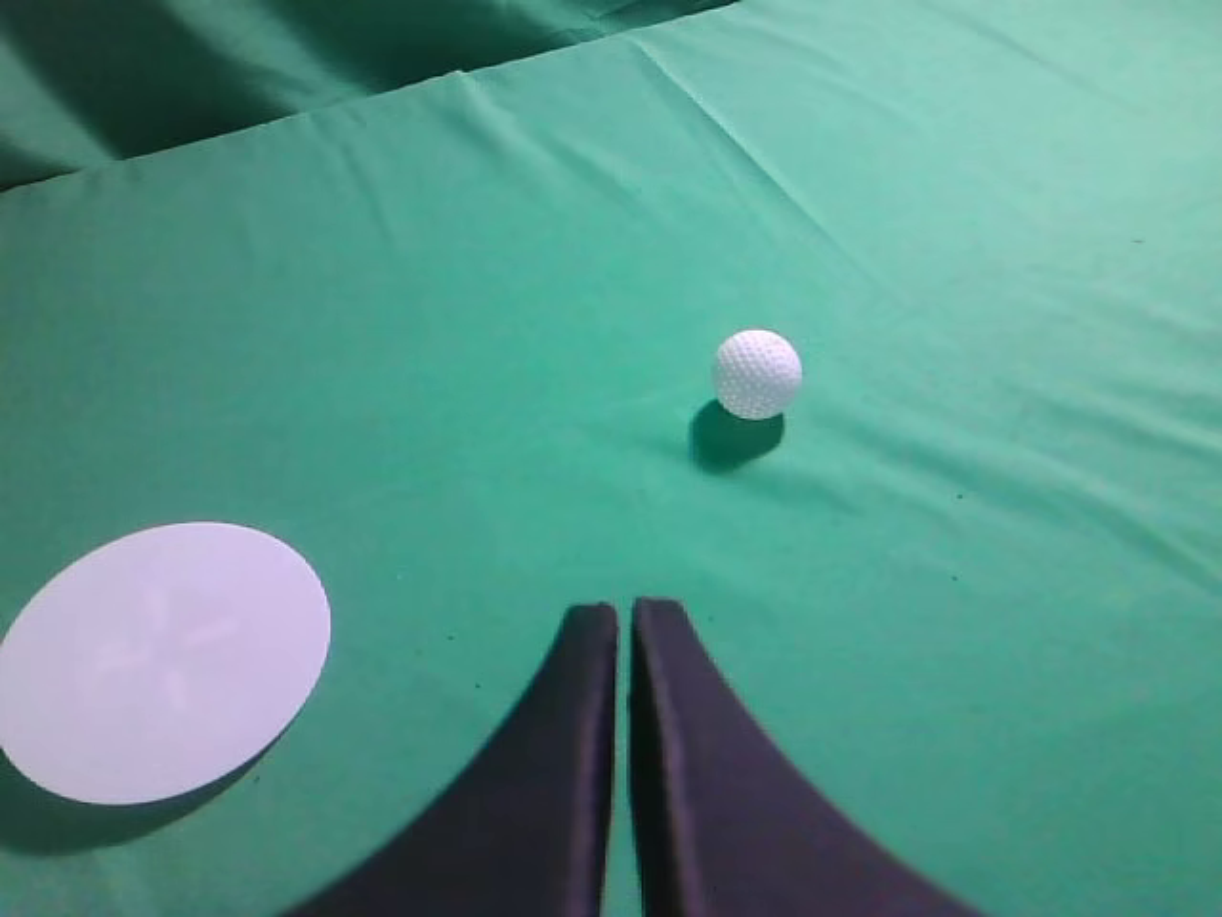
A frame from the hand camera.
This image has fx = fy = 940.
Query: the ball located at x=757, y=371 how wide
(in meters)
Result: Approx. 0.037 m
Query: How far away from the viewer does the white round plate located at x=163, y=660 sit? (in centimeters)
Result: Approx. 35.6 cm
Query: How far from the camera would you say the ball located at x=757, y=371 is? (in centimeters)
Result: Approx. 40.2 cm
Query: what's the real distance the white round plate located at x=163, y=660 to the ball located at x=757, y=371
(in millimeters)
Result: Approx. 261 mm
